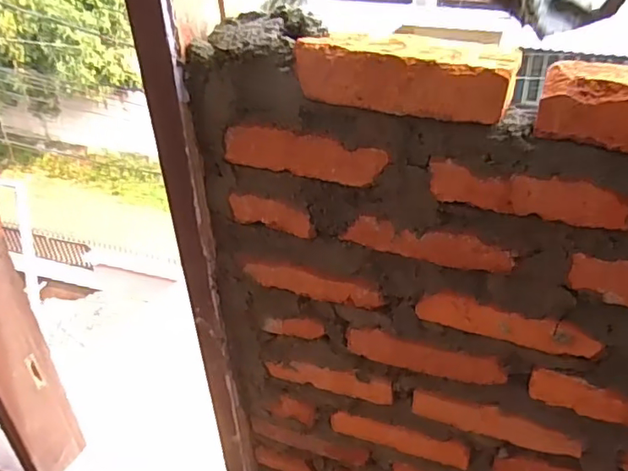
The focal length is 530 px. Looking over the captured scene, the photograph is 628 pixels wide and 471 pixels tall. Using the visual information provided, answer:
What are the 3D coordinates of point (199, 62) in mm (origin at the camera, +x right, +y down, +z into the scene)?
(-107, -166, 538)

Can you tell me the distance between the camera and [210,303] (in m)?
0.69

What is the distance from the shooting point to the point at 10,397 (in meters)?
1.16

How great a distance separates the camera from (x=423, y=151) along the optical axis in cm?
48.3

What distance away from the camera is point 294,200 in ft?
1.86

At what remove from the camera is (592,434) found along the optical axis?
551 millimetres

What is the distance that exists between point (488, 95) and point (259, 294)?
0.37 m

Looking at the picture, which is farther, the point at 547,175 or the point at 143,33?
the point at 143,33

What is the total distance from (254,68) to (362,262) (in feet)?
0.72

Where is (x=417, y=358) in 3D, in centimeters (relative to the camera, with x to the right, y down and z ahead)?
(12.3, 14.3, 60.8)

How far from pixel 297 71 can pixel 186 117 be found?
0.14 metres

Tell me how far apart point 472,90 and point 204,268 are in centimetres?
38.6

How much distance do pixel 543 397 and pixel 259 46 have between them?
46.7 cm

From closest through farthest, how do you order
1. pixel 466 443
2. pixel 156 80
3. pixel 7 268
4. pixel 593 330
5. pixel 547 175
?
pixel 547 175 < pixel 593 330 < pixel 156 80 < pixel 466 443 < pixel 7 268

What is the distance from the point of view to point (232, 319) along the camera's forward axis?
705mm

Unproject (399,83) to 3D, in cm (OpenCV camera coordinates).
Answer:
(7.5, -13.0, 45.5)

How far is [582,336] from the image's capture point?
50.2 centimetres

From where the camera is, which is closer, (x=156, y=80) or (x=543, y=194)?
(x=543, y=194)

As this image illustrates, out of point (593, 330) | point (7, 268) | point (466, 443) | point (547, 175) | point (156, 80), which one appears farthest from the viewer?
point (7, 268)

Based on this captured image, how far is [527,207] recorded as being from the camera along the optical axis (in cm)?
46.1

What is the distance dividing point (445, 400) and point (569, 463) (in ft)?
0.53

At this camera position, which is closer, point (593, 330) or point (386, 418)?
point (593, 330)

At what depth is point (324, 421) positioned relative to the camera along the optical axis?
741mm
